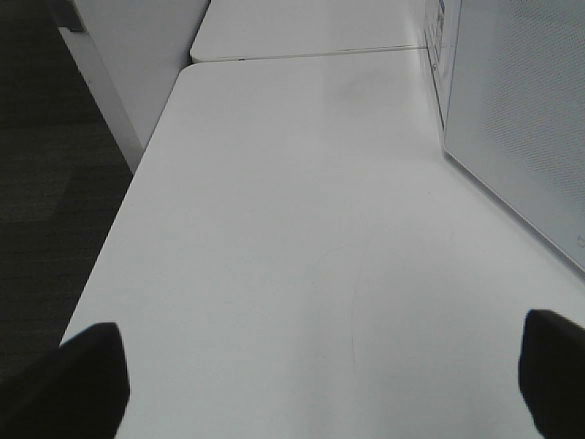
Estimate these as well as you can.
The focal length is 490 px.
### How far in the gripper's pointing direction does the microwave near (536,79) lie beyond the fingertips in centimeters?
28.3 centimeters

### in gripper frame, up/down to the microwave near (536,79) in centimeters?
up 3.7 centimeters

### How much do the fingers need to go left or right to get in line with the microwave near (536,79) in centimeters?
right 16.8 centimeters

